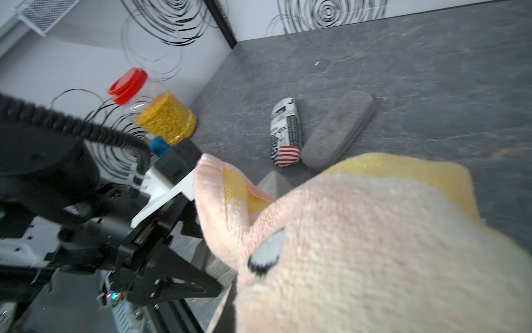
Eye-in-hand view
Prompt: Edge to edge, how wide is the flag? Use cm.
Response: roughly 6.5cm

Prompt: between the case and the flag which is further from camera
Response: the flag

